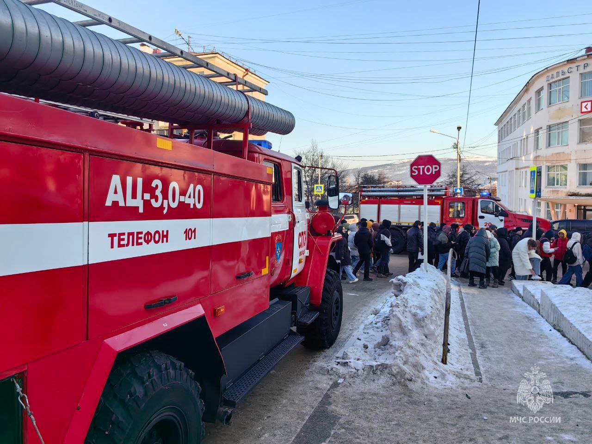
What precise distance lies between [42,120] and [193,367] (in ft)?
6.98

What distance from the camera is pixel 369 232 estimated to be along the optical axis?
13062 millimetres

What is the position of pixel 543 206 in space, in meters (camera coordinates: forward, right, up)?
(37.69, 21.60, 1.39)

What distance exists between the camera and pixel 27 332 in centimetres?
187

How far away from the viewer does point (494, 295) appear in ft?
34.6

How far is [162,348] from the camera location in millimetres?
3033

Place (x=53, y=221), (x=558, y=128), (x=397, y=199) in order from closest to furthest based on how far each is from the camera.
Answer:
(x=53, y=221) < (x=397, y=199) < (x=558, y=128)

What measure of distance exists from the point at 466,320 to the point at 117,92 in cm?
713

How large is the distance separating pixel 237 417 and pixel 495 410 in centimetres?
260

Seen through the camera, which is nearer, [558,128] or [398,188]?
[398,188]

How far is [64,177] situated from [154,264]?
81 cm

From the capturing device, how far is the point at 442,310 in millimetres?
8023

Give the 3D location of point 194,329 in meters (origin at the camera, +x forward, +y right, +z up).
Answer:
(3.18, -0.75, -0.80)

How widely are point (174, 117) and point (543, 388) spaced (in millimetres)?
4905

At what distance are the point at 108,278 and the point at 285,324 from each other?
2918 millimetres

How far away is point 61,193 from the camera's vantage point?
2.04m

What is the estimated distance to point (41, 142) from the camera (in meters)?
1.94

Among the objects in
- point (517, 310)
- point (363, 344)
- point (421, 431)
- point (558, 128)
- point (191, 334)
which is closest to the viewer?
point (191, 334)

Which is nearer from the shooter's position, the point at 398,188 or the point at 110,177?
the point at 110,177

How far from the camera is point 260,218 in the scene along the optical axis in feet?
14.1

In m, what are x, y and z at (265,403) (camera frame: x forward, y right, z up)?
(4.56, -0.32, -1.92)

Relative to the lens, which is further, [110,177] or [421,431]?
[421,431]

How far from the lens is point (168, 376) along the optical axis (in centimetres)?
265
